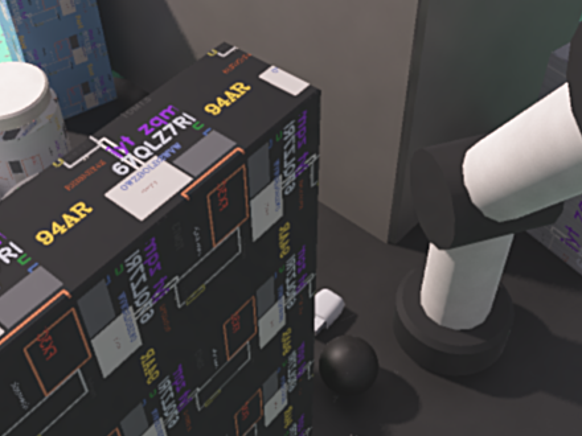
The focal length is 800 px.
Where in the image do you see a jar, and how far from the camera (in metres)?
(12, 123), 0.562 metres

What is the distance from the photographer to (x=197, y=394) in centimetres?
33.9

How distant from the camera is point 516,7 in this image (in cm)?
57.0

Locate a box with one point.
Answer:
(85, 357)

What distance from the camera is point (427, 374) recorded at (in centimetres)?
55.3

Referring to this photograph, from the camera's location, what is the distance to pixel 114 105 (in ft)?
2.438

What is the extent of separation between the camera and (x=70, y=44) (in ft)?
2.233

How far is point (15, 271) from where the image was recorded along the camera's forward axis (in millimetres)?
239

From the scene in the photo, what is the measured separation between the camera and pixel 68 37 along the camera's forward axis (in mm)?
675

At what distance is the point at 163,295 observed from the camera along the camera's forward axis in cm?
27.6
